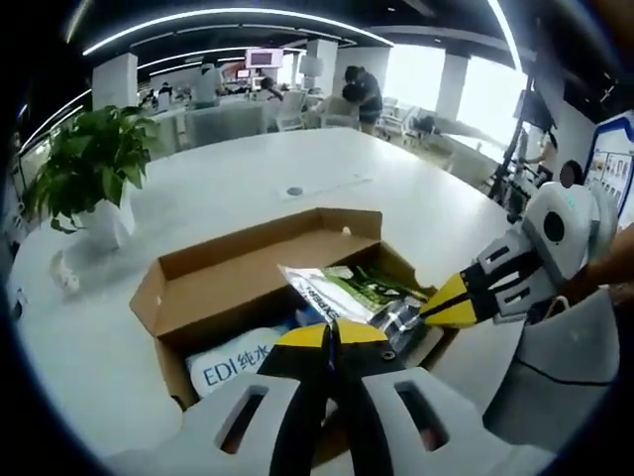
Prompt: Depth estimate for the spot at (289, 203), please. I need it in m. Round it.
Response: 0.48 meters

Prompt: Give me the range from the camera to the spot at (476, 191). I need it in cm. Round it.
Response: 69 centimeters

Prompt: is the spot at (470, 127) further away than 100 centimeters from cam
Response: yes

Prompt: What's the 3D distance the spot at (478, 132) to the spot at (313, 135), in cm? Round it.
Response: 416 centimeters

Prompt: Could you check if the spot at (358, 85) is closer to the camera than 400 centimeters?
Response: yes

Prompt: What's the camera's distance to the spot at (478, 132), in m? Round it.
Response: 3.11 meters

